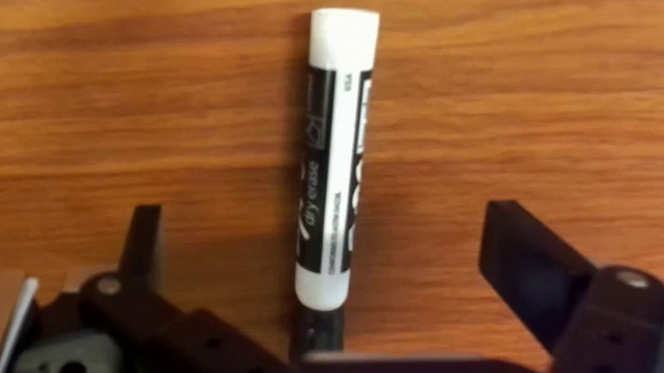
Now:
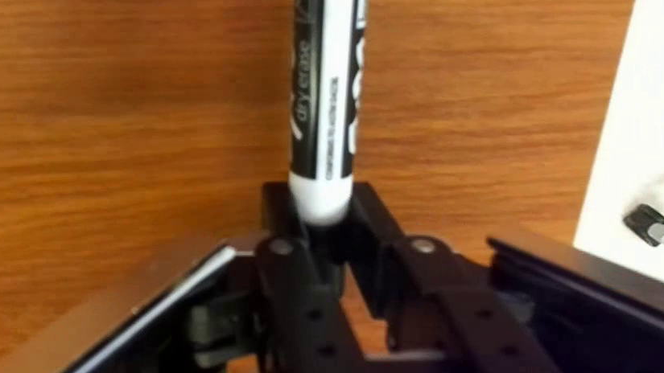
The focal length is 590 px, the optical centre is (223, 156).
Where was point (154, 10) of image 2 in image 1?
[284, 193]
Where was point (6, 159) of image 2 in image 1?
hidden
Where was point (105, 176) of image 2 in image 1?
hidden
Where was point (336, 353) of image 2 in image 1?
on the gripper
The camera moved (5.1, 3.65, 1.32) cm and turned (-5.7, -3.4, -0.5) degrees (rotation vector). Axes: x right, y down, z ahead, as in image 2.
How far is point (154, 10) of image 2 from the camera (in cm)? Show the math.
In image 1: (284, 193)
Lens distortion: small
Corrected for the turn = (284, 193) rotated by (5.7, 3.4, 0.5) degrees = (319, 135)
Parallax in x = 319 - 154 = 165 px
Pixels from centre = 319 - 223 = 96 px
Depth = (focal length · move right - pixels from centre · move ahead) / parallax = (590 · 5.1 - 96 · 1.32) / 165 = (3009 - 126.72) / 165 = 2882.28 / 165 = 17.5 cm
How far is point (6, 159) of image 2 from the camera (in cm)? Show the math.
In image 1: hidden, so can't triangulate
Estimated depth ≈ 19.4 cm
